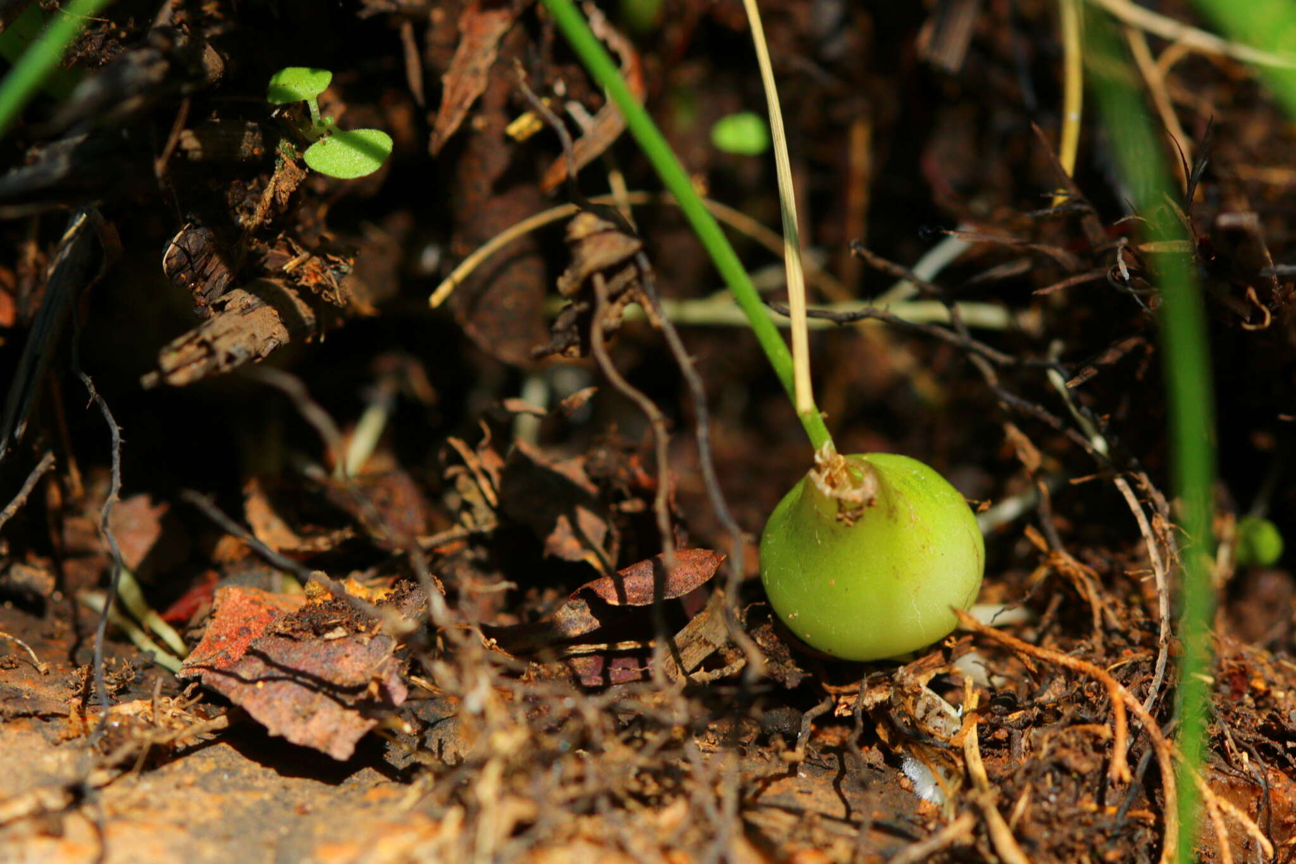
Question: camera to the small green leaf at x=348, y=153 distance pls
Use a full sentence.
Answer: The depth at the small green leaf at x=348, y=153 is 10.9 cm.

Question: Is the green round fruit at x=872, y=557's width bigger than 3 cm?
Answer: nope

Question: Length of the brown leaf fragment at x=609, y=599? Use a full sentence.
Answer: The physical length of the brown leaf fragment at x=609, y=599 comes to roughly 2.3 cm.

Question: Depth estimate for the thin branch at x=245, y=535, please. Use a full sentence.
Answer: The thin branch at x=245, y=535 sits 11.2 cm from the camera.

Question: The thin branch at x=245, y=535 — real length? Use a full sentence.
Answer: The real-world length of the thin branch at x=245, y=535 comes to approximately 1.5 cm.

